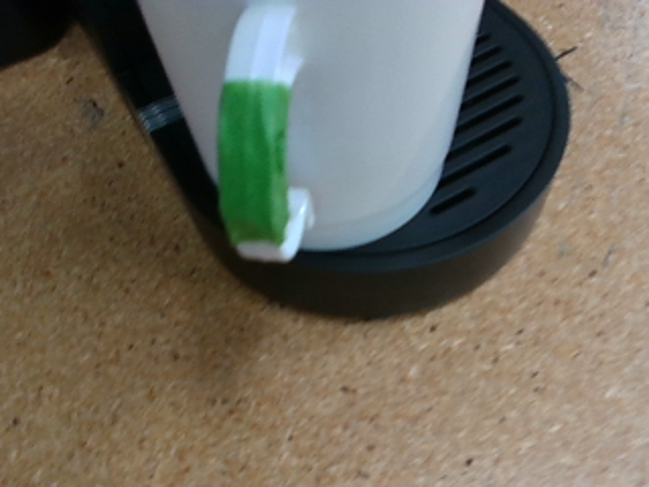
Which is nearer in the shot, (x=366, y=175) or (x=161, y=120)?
(x=366, y=175)

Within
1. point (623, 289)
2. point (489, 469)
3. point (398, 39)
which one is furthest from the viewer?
point (623, 289)

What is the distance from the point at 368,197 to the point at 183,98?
1.79 inches

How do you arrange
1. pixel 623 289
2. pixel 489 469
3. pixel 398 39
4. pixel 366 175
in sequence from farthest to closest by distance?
pixel 623 289
pixel 489 469
pixel 366 175
pixel 398 39

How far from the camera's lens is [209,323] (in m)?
0.181

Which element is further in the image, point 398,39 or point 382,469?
point 382,469

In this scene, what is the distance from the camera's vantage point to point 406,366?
6.73 inches

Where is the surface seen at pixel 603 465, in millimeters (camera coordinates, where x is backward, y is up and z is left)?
(-155, -55, -67)

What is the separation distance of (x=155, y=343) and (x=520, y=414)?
0.102 m

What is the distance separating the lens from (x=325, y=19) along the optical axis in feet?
0.318

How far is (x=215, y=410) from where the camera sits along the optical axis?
16.7 cm

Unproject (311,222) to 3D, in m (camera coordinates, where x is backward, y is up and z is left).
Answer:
(-0.132, 0.004, 0.005)

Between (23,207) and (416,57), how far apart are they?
15.2cm

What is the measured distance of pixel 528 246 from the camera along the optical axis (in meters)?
0.189

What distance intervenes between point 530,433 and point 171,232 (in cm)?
12.1

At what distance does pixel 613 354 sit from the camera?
0.558 ft

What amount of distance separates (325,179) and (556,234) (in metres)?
0.092

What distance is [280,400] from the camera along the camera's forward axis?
6.60 inches

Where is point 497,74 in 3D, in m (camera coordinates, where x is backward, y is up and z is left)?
(-0.185, 0.050, -0.048)

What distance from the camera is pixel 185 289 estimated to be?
18.7cm

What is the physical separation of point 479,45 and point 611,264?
3.02 inches

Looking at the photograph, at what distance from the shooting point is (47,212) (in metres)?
0.205

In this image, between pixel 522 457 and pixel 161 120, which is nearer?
pixel 522 457
